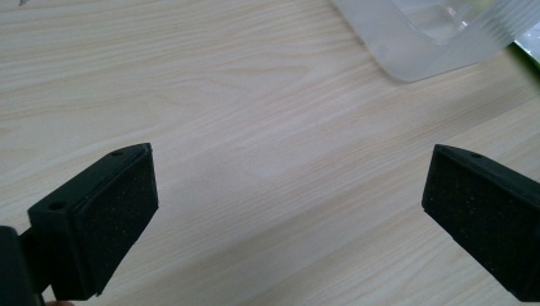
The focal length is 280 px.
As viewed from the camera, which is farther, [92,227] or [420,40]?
[420,40]

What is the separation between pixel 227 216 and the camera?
16.7cm

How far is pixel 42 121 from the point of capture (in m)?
0.176

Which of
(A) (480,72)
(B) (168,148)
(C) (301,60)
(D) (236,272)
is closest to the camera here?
(D) (236,272)

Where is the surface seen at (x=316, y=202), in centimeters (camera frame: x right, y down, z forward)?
(3.0, 3.2, 18.0)

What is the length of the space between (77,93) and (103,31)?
0.062 meters

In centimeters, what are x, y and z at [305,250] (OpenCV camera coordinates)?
(2.1, 5.8, 16.5)

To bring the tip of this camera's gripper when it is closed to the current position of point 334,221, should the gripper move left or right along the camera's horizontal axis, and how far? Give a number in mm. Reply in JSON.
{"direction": "right", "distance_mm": 31}

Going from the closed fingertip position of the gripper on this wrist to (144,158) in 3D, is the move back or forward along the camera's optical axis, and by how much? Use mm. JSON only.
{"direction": "back", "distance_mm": 26}

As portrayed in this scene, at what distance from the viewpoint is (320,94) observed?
0.220 m

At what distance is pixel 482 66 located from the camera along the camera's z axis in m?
0.265

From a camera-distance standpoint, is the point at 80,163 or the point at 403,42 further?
the point at 403,42

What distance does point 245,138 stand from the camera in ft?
0.632

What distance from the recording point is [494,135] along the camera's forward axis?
0.228 meters

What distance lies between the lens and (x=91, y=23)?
218 millimetres

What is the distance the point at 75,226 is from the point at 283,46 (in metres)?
0.216

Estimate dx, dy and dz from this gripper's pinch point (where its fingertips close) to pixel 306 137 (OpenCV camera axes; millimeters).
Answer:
(16, -14, 89)

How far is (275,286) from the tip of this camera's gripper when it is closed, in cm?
8.4

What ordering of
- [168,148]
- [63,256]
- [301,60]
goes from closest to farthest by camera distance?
[63,256] < [168,148] < [301,60]

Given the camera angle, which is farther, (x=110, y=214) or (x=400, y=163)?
(x=400, y=163)

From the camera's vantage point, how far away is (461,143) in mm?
219

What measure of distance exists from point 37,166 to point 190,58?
0.124 meters

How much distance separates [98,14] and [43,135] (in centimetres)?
11.4

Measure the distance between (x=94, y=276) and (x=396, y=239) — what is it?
16.8 cm

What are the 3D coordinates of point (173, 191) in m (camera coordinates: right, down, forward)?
(-0.059, 0.024, 0.169)

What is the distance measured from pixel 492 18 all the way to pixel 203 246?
233 millimetres

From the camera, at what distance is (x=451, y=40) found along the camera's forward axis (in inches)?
7.34
